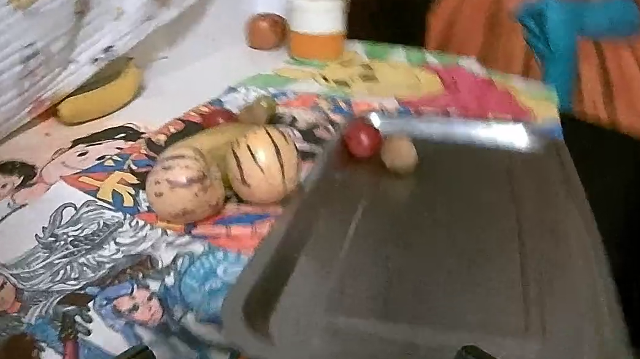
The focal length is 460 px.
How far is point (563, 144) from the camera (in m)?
0.349
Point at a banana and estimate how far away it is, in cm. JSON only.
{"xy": [101, 96], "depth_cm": 45.8}
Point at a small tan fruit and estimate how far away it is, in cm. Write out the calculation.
Position in the image: (399, 152)
Edge pixels: (380, 154), (417, 154)
Size in pixels = 417 − 380 = 37 px
Real size ≈ 2.9 cm
Depth = focal length × real size ÷ size in pixels = 460 × 2.9 ÷ 37 = 36.1 cm
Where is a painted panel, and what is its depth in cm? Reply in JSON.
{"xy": [582, 0], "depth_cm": 62.7}
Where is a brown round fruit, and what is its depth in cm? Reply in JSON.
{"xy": [266, 30], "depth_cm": 64.8}
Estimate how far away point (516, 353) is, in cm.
20.3
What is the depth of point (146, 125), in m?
0.440
